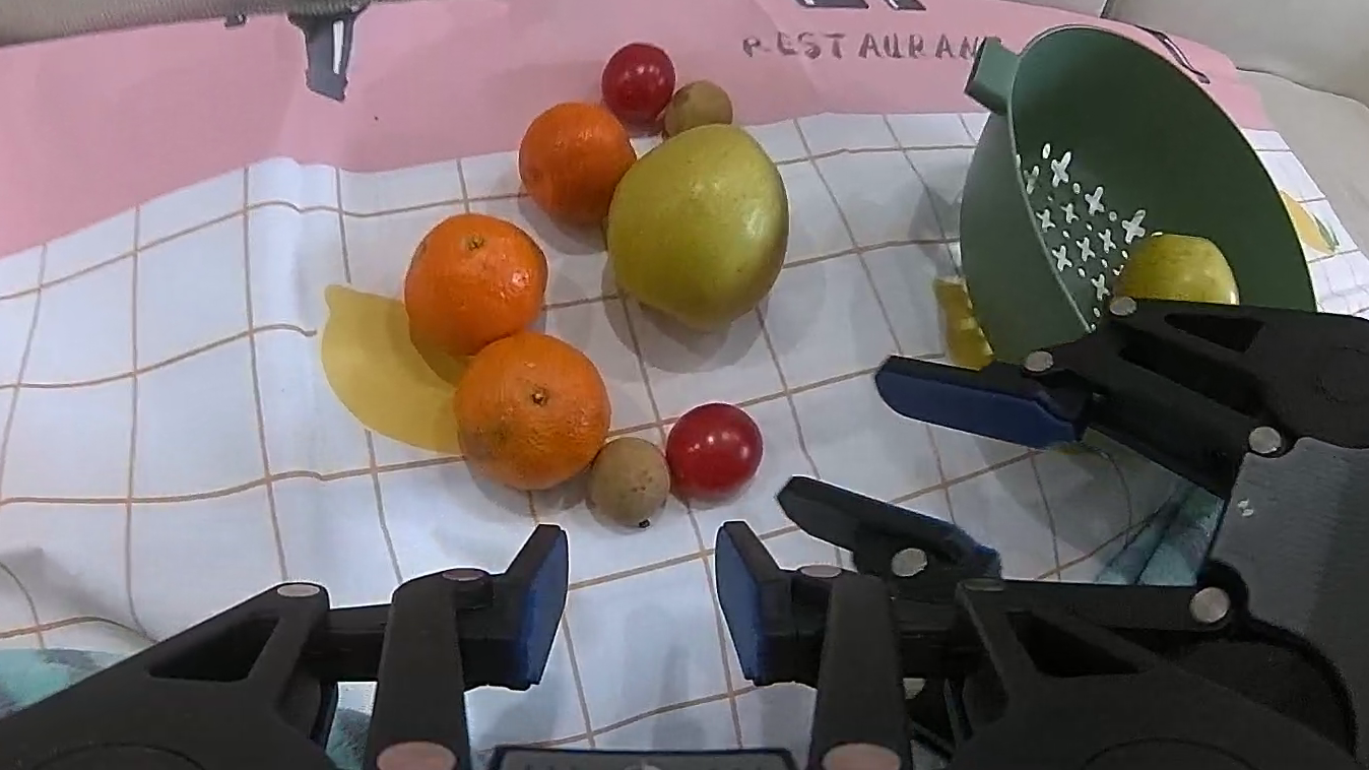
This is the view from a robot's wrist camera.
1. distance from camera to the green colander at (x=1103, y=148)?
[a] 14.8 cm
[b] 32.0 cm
b
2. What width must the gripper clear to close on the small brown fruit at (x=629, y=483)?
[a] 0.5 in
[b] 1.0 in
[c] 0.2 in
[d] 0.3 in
b
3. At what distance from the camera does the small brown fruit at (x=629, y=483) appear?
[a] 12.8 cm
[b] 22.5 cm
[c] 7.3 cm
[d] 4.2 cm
b
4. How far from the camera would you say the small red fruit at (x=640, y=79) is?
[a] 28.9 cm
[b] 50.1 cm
a
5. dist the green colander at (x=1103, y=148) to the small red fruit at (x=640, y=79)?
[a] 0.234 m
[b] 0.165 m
a
